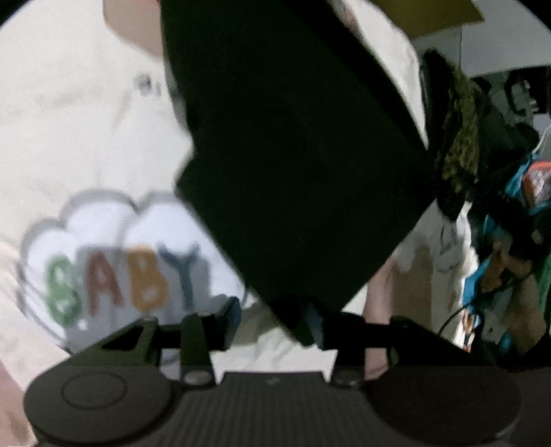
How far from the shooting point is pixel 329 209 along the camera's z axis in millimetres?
208

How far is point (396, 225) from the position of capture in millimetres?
262

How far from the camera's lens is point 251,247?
185mm

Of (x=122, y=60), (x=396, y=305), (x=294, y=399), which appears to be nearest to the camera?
(x=294, y=399)

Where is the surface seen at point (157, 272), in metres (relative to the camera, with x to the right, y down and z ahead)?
(-0.075, 0.021, 0.151)

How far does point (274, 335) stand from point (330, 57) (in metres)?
0.271

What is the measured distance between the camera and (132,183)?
0.145 meters

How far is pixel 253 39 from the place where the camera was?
0.165m

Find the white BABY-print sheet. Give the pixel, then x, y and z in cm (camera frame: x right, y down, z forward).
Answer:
(86, 144), at (-12.5, -6.4, 12.8)

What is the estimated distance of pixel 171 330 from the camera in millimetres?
90

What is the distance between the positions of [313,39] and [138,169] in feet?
0.693

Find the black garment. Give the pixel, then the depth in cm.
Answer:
(293,155), 18.8 cm

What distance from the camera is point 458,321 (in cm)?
46.9

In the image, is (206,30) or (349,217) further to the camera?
(349,217)

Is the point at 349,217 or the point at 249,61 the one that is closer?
the point at 249,61

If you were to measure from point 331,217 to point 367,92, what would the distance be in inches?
6.41

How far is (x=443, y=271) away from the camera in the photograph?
401mm

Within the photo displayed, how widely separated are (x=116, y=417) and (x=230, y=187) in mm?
155

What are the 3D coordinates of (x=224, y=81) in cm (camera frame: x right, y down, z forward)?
(-3.6, -11.5, 15.7)
